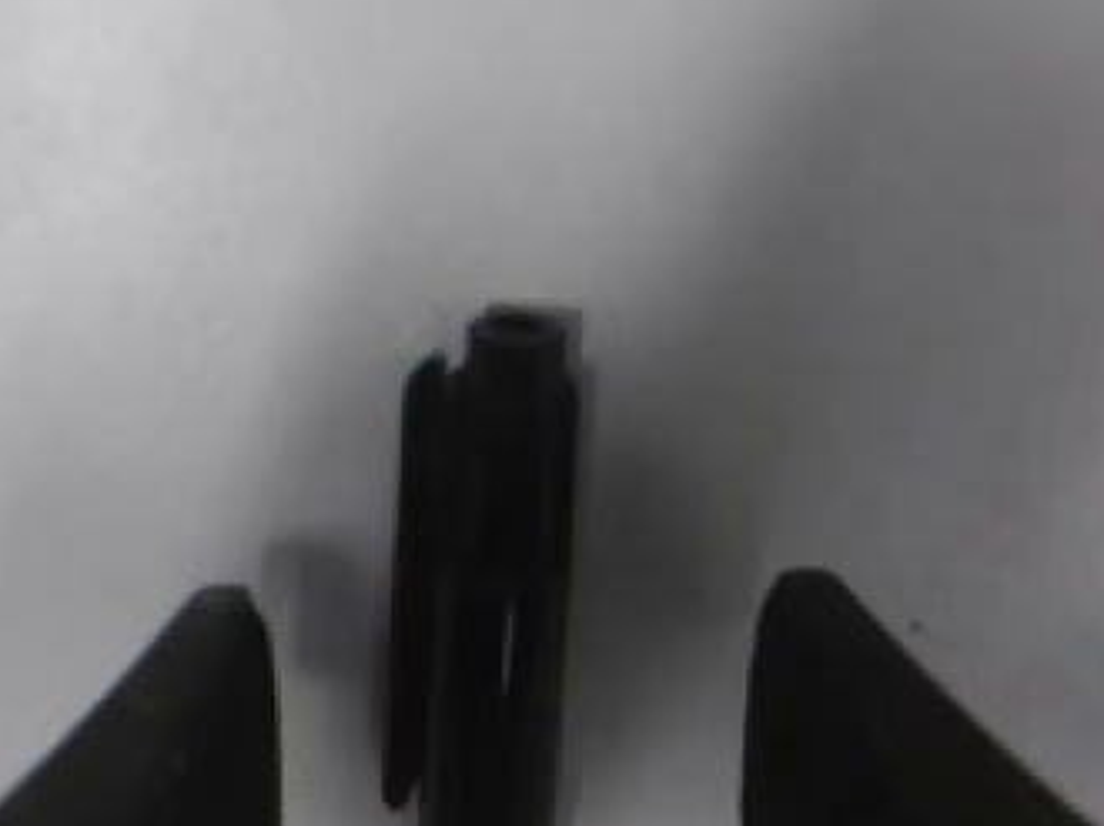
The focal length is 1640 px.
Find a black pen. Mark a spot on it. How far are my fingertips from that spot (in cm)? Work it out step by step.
Where the fingertips would meet: pixel (520, 708), depth ≈ 12.1 cm
Black pen: pixel (496, 419), depth ≈ 12.2 cm
Forward = object depth − fingertip depth = 12.2 − 12.1 = 0.1 cm
Right of the fingertips ≈ -0.2 cm
Down from the fingertips ≈ -2.1 cm
Distance = √(forward² + right² + down²) = √(0.1² + (-0.2)² + (-2.1)²) = 2.1 cm
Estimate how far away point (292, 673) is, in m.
0.137
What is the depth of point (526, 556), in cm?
12.5
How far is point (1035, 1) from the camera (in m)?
0.117
